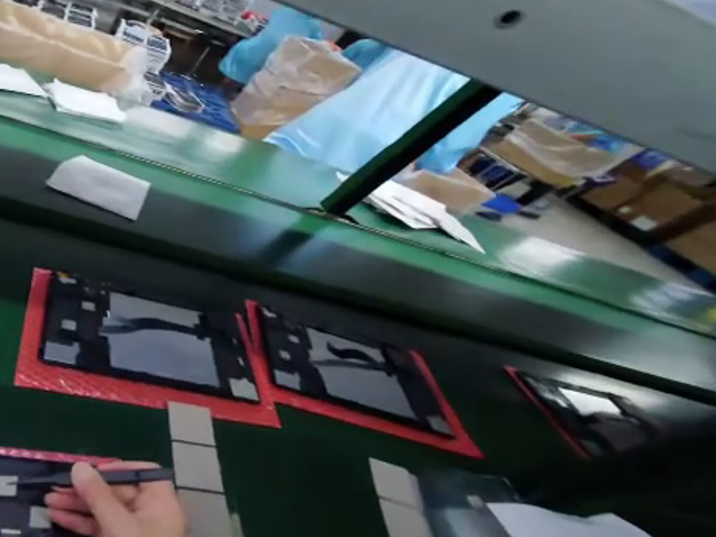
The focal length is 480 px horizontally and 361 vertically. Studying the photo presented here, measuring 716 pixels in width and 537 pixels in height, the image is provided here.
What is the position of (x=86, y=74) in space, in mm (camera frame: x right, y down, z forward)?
(-592, -649, 1057)

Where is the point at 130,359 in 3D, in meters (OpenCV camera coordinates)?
(-0.208, 0.130, 0.480)

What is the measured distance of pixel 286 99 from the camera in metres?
3.665

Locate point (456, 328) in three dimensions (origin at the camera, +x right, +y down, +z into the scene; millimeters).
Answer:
(161, 149, 1177)

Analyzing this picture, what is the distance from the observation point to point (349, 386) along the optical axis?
0.725 meters

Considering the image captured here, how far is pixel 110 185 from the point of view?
733 mm

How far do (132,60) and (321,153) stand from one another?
2.377ft

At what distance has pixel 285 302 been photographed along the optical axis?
31.44 inches

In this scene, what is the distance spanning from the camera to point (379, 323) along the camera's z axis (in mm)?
960

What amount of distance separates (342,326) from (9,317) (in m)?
0.531

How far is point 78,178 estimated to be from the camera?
0.684 metres

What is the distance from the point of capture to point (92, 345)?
46.0cm

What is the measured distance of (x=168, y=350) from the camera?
20.92 inches

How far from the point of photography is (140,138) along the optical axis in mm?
1014
